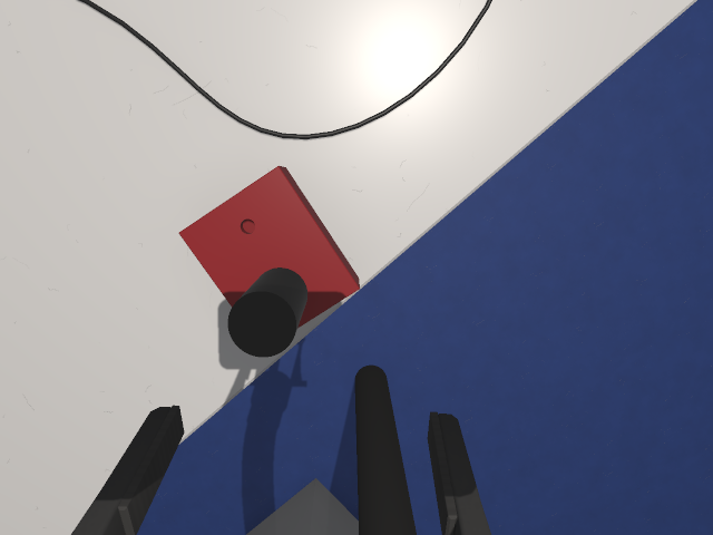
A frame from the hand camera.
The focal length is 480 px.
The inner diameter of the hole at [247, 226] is 0.3 inches.
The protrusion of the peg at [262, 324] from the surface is 2.5 inches.
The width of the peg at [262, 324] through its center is 1.3 inches.
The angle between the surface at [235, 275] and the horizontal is 0 degrees.
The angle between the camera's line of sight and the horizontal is 80 degrees.
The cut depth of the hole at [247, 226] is 0.3 inches.
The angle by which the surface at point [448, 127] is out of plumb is 90 degrees.
